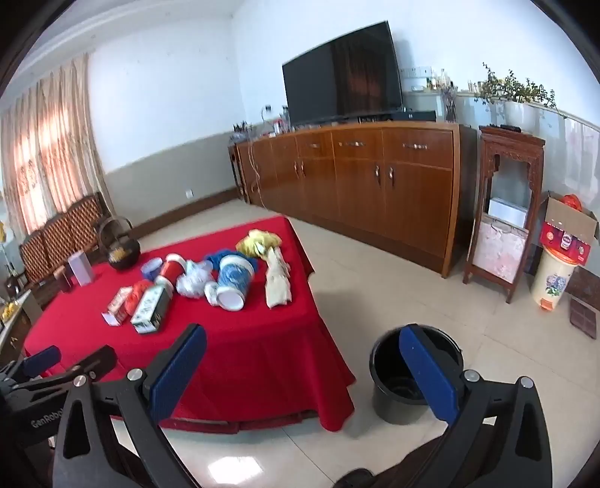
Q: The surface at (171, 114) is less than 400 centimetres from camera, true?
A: Yes
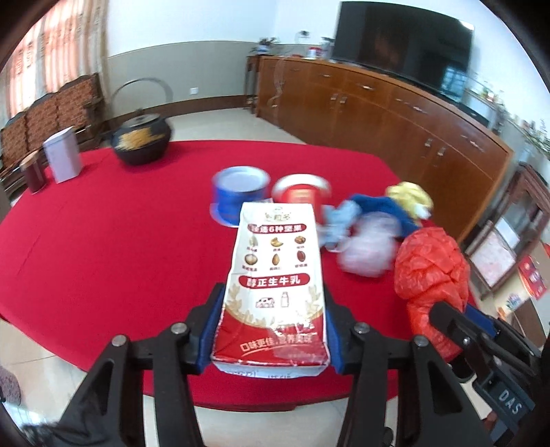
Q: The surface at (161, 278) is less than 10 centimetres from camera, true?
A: No
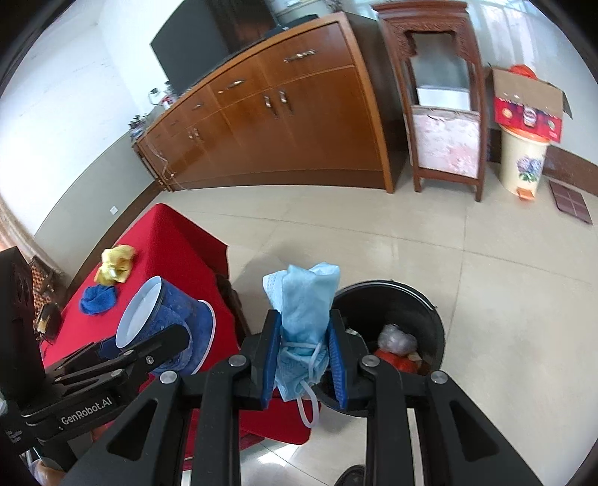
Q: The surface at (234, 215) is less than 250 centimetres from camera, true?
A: Yes
